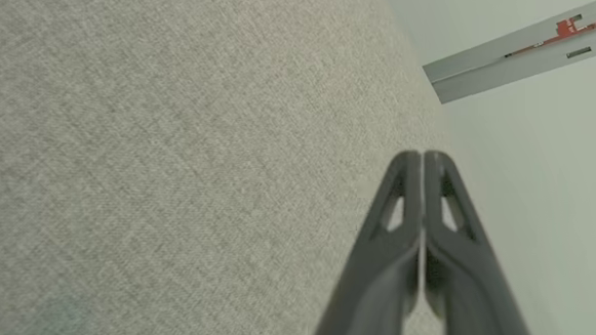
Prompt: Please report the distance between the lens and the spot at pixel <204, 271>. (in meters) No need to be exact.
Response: approx. 0.19 m

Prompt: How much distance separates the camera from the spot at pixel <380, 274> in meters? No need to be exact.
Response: approx. 0.07 m

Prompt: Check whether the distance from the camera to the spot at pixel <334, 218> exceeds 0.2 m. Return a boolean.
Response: true

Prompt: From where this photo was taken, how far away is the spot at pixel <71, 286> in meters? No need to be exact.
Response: approx. 0.16 m

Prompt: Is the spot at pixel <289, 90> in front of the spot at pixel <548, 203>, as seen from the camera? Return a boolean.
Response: true

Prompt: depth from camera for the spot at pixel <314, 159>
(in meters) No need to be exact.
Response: approx. 0.25 m

